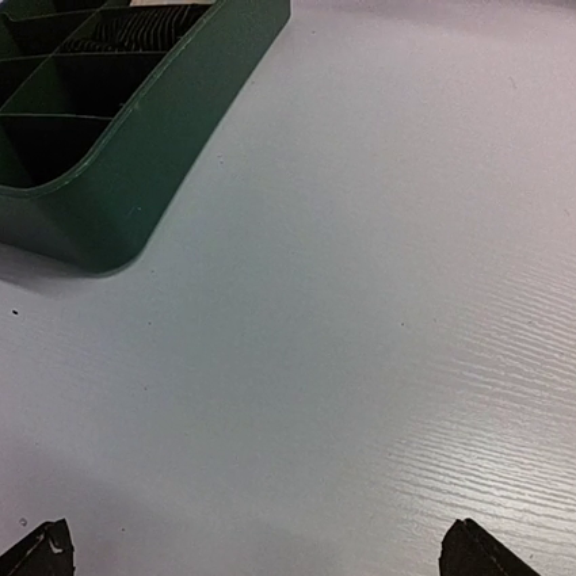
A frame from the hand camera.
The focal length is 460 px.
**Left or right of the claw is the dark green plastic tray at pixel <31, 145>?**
left

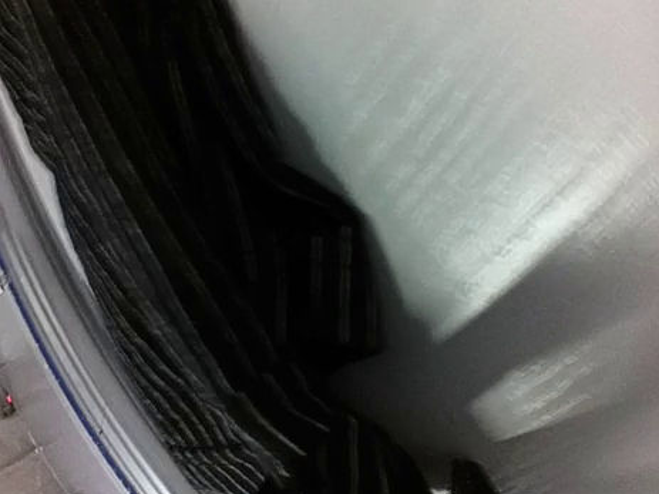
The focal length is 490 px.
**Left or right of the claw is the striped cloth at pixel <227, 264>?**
left

